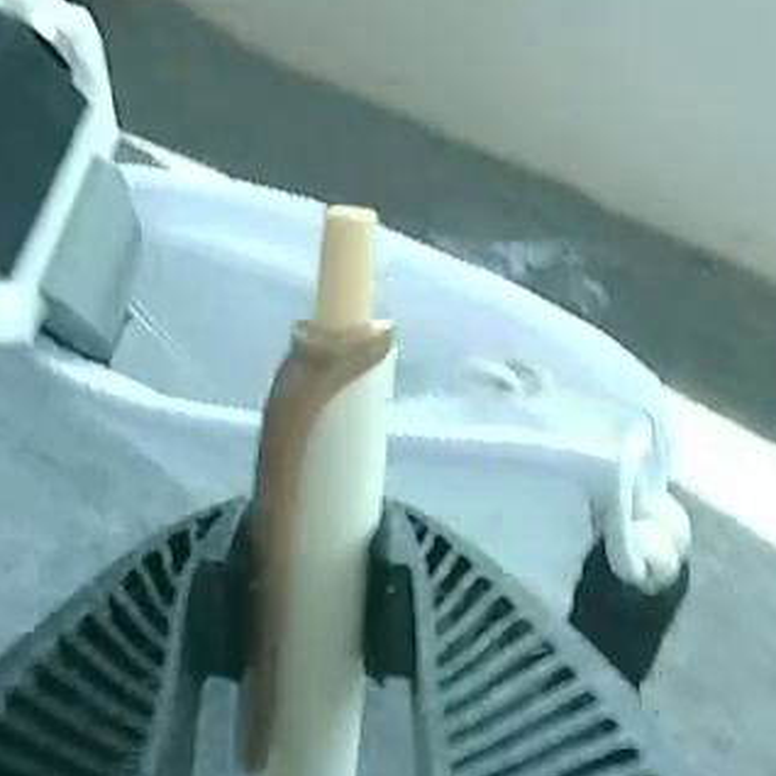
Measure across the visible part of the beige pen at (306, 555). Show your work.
Physical size ~ 1.2 cm
Edge pixels: (255, 551), (367, 561)
Apparent size = sqrt((367 - 255)**2 + (561 - 551)**2) = 112 px
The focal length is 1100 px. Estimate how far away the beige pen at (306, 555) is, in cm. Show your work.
Distance from the camera = focal length * physical size / apparent size = 1100 * 1.2 / 112 = 11.8 cm
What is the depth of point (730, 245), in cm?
52.4
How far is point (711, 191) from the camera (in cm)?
51.9
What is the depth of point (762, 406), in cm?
44.3
